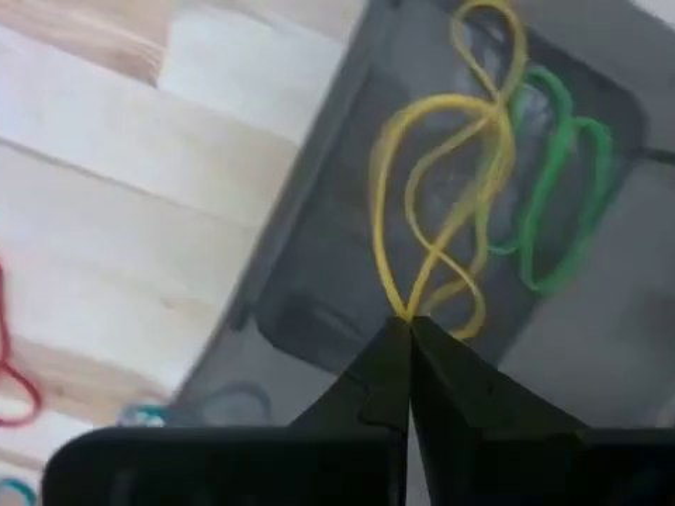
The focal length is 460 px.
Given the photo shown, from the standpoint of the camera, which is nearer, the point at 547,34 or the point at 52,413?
the point at 547,34

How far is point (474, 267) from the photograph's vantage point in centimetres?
20.8

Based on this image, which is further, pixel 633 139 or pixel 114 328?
pixel 114 328

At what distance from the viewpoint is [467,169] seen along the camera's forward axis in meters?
0.195

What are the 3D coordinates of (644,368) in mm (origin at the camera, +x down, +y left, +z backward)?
(60, -158, -223)

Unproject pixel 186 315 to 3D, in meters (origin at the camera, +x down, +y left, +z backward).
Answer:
(0.031, 0.073, -0.226)

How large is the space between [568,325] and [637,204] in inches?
2.55

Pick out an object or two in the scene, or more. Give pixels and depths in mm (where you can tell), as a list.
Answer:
- green band [563,184]
- bin [336,267]: 214 mm
- yellow band [436,169]

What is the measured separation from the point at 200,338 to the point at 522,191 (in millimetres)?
168

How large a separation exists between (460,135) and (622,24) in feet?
0.250

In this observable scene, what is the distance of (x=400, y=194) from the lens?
199 mm

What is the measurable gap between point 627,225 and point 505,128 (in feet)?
0.244

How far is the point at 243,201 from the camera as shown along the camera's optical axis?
0.206m

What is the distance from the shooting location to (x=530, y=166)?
193 mm

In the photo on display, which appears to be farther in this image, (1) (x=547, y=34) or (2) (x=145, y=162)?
(2) (x=145, y=162)

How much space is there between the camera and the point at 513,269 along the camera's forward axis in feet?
0.682

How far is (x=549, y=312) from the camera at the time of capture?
215mm

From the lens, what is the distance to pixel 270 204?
0.206 meters
